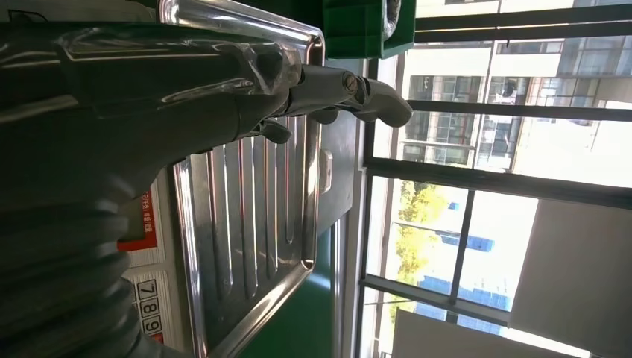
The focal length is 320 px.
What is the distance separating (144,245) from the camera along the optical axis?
0.21m

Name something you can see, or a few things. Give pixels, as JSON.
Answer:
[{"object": "steel tray", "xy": [246, 224]}]

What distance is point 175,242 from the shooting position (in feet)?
0.72

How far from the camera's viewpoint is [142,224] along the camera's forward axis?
0.664 feet
